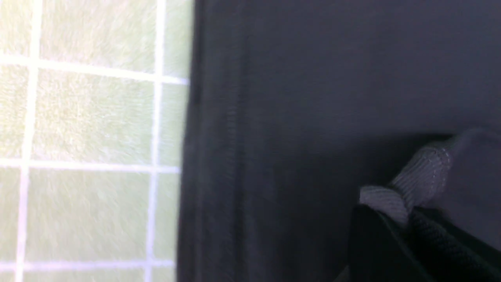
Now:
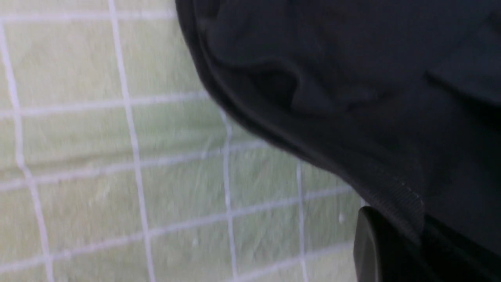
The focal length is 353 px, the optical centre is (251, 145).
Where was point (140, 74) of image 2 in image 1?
out of view
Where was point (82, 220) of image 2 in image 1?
out of view
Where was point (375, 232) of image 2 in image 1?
on the gripper
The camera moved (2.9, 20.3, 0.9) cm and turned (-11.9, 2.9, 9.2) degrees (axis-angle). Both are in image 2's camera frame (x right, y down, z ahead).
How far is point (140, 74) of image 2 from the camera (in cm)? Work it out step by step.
Same point in image 1: out of view, so can't triangulate
Estimated depth ≈ 18.1 cm
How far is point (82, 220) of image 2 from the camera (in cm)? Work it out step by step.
Same point in image 1: out of view, so can't triangulate
Estimated depth ≈ 18.2 cm
